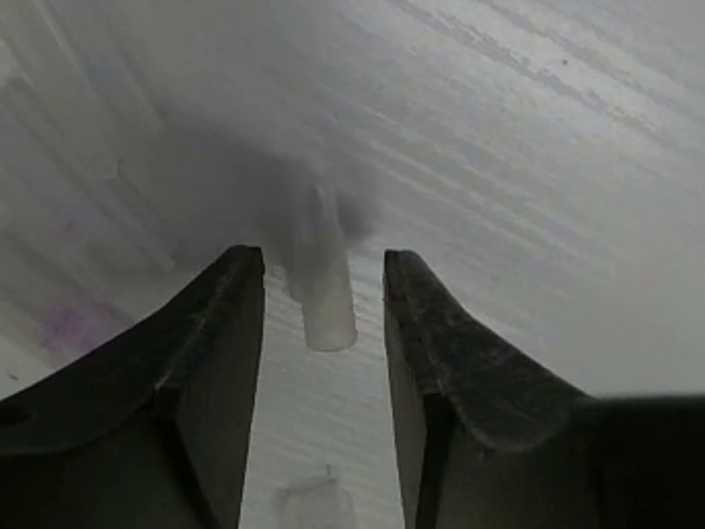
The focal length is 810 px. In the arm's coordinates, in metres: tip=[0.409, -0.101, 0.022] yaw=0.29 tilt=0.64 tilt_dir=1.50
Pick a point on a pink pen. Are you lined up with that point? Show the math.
Pink pen: at (317, 515)
Spot straight below the gripper: (314, 251)
Gap right in the picture ≈ 0.000 m
Gap up in the picture ≈ -0.065 m
Picture right, in the arm's axes = (cos(yaw), sin(yaw)) = (cos(0.29), sin(0.29)) = (0.958, 0.286)
Picture up, in the arm's axes = (-sin(yaw), cos(yaw)) = (-0.286, 0.958)
Move = gap right × picture right + gap up × picture up = 0.000 × (0.958, 0.286) + (-0.065) × (-0.286, 0.958) = (0.019, -0.062) m
Target = tip + move = (0.409, -0.101) + (0.019, -0.062) = (0.428, -0.163) m
Length of the move = √(0.019² + (-0.062)²) = 0.065 m
Lined up (within 0.02 m)? 0.065 ≥ 0.02, so no
